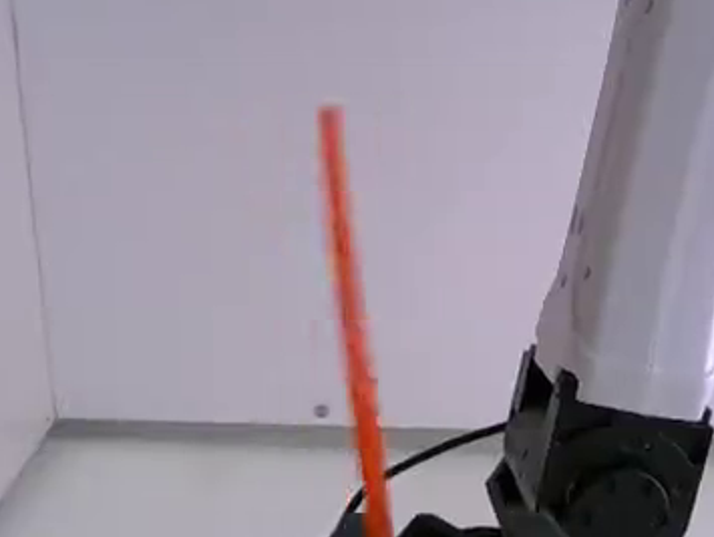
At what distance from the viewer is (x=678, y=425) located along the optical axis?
0.870ft

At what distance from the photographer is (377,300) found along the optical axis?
0.875 m

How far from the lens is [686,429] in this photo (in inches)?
10.45

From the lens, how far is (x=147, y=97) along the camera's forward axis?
2.618 feet

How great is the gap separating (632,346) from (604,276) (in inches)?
1.03

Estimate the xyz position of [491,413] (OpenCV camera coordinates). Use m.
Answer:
(0.160, 0.172, 0.926)

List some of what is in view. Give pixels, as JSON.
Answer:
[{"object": "strap", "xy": [352, 316]}]

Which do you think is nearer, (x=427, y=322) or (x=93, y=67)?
(x=93, y=67)

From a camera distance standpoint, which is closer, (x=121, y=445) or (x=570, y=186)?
(x=570, y=186)

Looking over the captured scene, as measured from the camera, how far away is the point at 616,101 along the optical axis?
0.269 m

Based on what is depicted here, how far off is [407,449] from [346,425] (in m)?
0.077

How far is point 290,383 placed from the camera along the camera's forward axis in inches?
36.03

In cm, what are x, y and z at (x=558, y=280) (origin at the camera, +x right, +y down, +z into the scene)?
(7.9, 0.5, 30.3)

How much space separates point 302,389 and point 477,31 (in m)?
0.440

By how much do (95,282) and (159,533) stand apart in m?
0.269

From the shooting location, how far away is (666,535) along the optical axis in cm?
26.7

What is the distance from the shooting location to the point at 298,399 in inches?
36.35

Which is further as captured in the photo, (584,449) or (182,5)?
(182,5)
